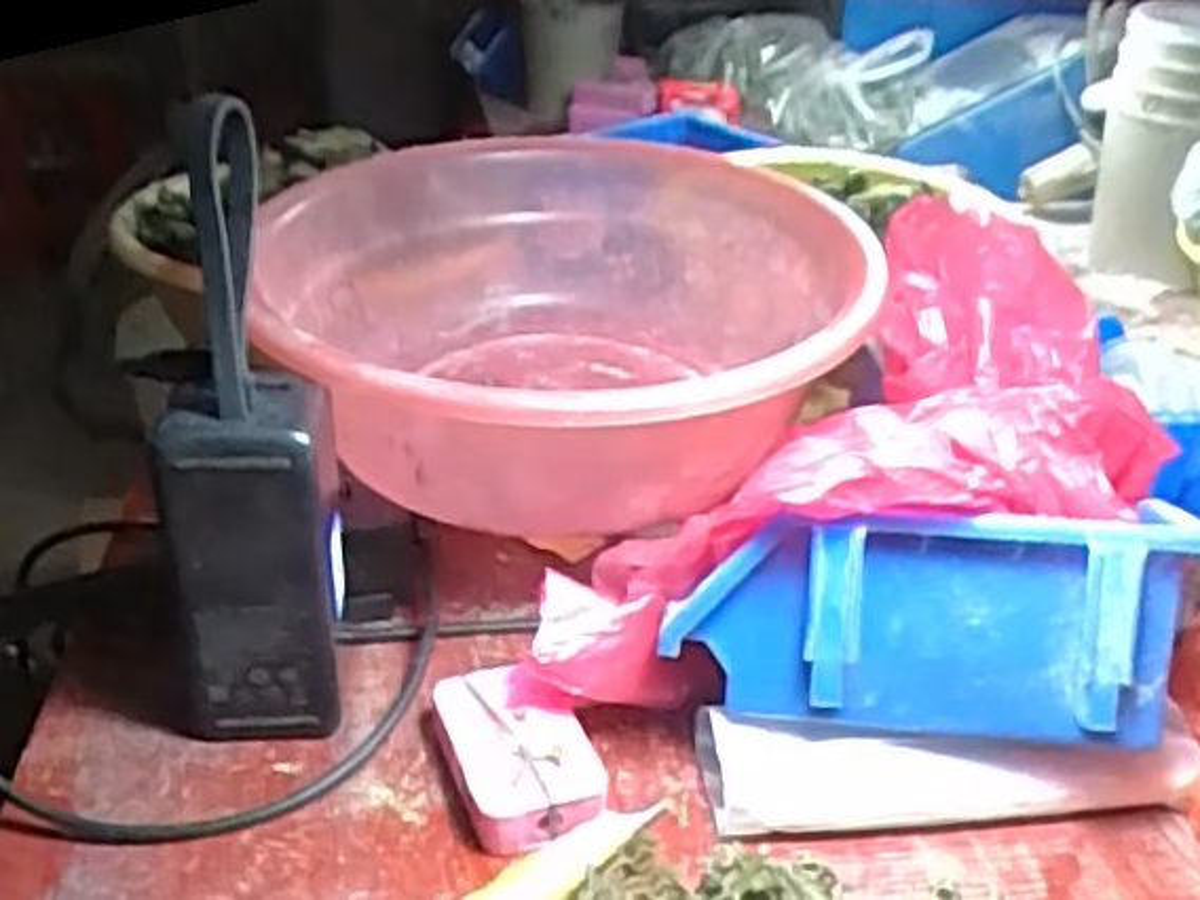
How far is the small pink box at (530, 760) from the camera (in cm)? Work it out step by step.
Opposite edges: (485, 668), (554, 837)
True size ≈ 6.5 cm
Apparent size = √((554 - 485)² + (837 - 668)²) = 183 px
Focal length ≈ 1210 px
Depth = focal length × true size / apparent size = 1210 × 6.5 / 183 = 43.0 cm
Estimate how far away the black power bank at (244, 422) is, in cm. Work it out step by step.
Opposite edges: (236, 96), (248, 736)
True size ≈ 21.2 cm
Apparent size = √((248 - 236)² + (736 - 96)²) = 640 px
Depth = focal length × true size / apparent size = 1210 × 21.2 / 640 = 40.1 cm
